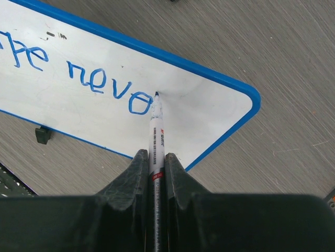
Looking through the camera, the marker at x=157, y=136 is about 15 cm away.
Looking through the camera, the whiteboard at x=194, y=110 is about 20 cm away.
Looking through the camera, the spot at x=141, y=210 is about 8 cm away.
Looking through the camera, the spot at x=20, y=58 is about 20 cm away.
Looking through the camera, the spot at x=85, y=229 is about 3 cm away.
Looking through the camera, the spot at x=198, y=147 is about 25 cm away.
